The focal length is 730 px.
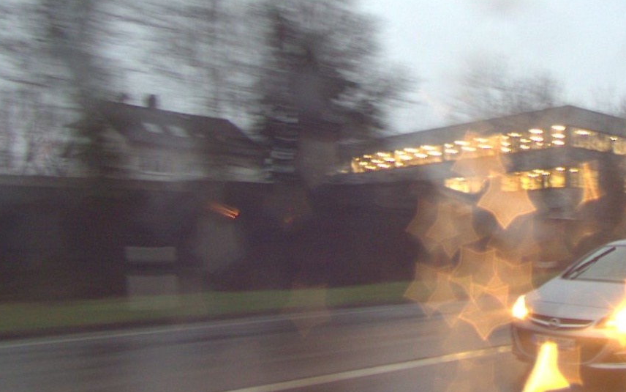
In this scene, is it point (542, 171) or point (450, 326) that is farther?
point (542, 171)

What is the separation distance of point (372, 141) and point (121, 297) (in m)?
10.1

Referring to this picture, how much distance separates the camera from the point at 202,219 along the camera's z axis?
57.4 feet

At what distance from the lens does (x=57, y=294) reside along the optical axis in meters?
15.2

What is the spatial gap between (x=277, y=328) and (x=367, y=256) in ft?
37.3

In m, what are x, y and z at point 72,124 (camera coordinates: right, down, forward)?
(-5.11, -1.45, 15.80)

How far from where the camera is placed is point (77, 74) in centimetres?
1612

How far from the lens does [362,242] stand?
22274mm

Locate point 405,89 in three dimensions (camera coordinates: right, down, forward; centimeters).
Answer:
(304, -332, 2377)

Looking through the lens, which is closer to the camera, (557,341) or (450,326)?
(557,341)

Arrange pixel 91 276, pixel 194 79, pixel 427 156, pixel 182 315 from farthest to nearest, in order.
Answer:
pixel 427 156 > pixel 194 79 > pixel 91 276 > pixel 182 315

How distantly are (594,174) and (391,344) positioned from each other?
2939 cm

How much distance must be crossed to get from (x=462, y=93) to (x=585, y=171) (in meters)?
10.9

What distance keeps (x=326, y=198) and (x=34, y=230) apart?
878 centimetres

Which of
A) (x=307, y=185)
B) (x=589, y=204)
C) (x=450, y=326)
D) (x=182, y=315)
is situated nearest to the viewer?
(x=450, y=326)

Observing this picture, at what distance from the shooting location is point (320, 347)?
9.27 meters

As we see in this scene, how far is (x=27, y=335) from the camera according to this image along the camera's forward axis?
403 inches

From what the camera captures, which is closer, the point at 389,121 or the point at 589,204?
the point at 389,121

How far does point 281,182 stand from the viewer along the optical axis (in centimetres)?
2273

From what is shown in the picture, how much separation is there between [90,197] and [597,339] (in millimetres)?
11785

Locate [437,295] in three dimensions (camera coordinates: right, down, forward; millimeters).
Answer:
(2821, 2159, 16193)

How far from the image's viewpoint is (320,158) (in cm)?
2238

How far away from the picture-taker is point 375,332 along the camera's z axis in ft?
34.7
